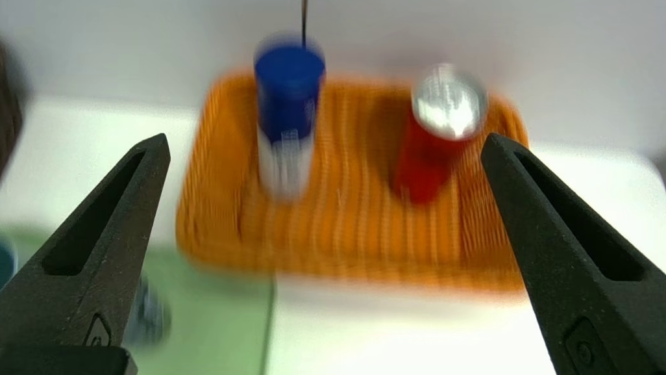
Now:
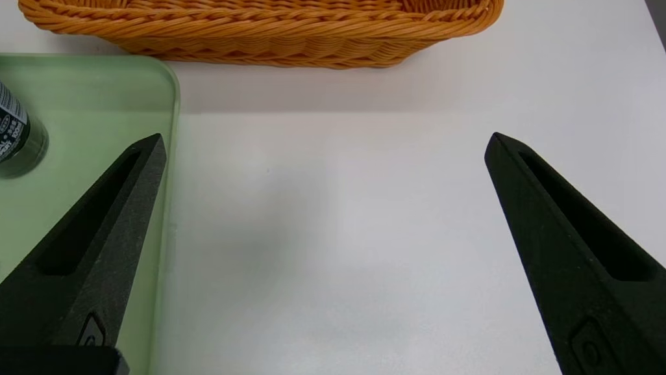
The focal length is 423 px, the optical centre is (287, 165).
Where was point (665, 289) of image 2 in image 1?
on the gripper
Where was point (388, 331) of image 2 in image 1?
out of view
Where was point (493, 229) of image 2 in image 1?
out of view
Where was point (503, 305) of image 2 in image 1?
out of view
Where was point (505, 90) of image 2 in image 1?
hidden
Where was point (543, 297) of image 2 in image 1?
on the gripper
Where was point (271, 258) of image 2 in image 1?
out of view
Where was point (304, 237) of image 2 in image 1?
out of view
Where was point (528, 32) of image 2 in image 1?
hidden
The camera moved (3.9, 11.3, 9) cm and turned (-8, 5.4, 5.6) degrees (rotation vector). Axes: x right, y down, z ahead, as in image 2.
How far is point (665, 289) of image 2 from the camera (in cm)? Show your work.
In image 1: it moves with the camera, so can't triangulate
Estimated depth ~ 7.0 cm
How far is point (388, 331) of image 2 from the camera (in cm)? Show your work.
In image 1: out of view, so can't triangulate
Estimated depth ~ 26.7 cm
